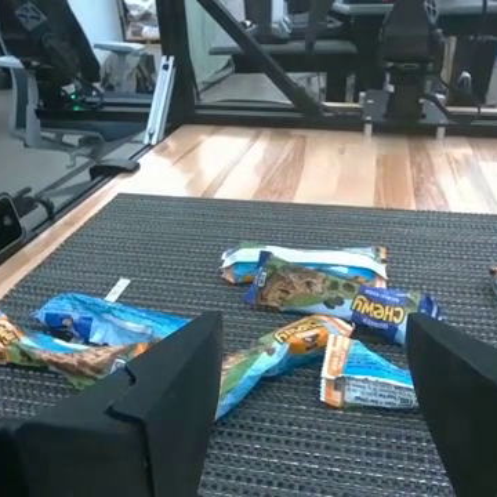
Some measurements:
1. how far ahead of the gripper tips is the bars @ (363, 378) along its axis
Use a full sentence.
Counting only the direction the gripper points, the bars @ (363, 378) are ahead of the jaw tips by 11.3 cm.
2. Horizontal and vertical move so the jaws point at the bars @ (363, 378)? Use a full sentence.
The alignment correction needed for the bars @ (363, 378) in the gripper frame is 4.0 cm right and 9.8 cm down.
